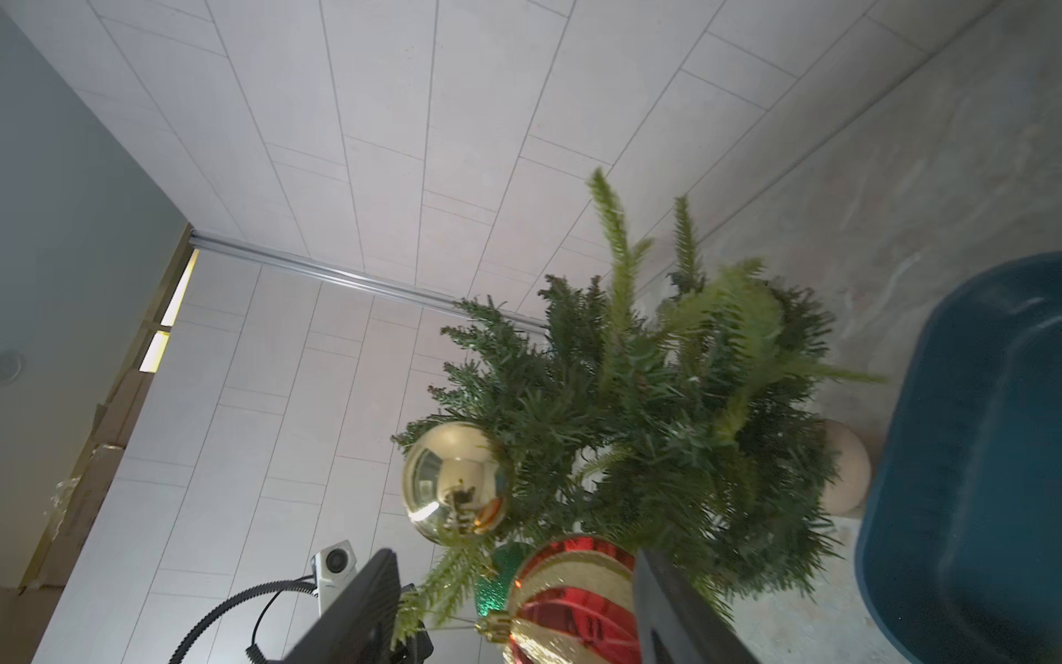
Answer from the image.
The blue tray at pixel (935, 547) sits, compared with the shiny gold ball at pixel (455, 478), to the right in the photo.
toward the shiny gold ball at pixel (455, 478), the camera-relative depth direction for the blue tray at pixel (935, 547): closer
